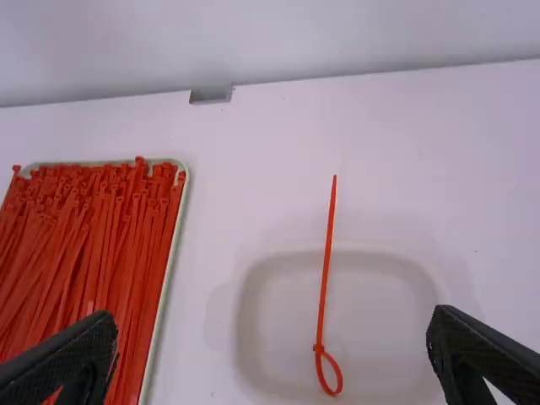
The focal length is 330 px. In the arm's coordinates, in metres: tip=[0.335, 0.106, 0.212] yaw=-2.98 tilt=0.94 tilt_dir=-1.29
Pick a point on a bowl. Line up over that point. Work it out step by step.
Bowl: at (243, 314)
Going straight down, the gripper lands at: (314, 363)
Gap right in the picture ~ -0.064 m
Gap up in the picture ~ 0.042 m
Picture right, in the arm's axes = (cos(yaw), sin(yaw)) = (cos(-2.98), sin(-2.98)) = (-0.987, -0.161)
Picture up, in the arm's axes = (-sin(yaw), cos(yaw)) = (0.161, -0.987)
Move = gap right * picture right + gap up * picture up = -0.064 * (-0.987, -0.161) + 0.042 * (0.161, -0.987) = (0.070, -0.031) m
Target = tip + move = (0.335, 0.106) + (0.070, -0.031) = (0.405, 0.075) m
Distance to move = sqrt(0.070**2 + (-0.031)**2) = 0.077 m
Already lined up (within 0.02 m)? 0.077 >= 0.02, so no
